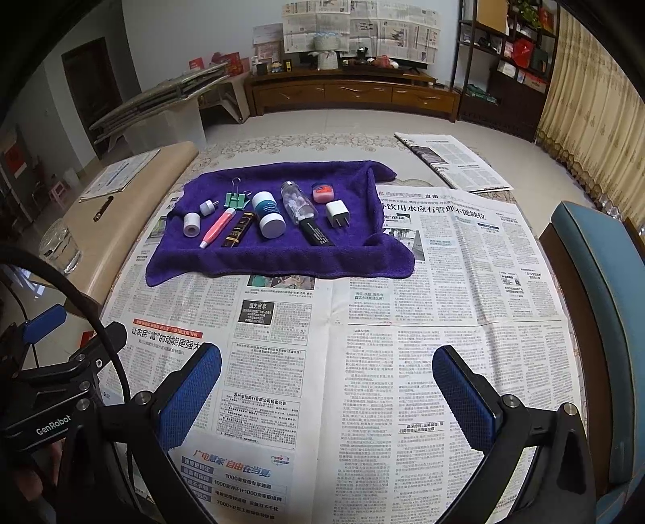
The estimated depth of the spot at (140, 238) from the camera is 38.6 cm.
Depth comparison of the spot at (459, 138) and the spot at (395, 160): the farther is the spot at (459, 138).
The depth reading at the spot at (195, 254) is 30.3 cm.
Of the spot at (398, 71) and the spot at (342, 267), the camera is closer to the spot at (342, 267).
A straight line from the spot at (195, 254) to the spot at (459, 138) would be 196.7 cm long.
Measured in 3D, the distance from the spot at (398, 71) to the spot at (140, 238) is 208.6 cm.
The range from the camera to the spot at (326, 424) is 21.6 cm.
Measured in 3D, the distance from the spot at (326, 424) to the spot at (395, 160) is 50.2 cm.
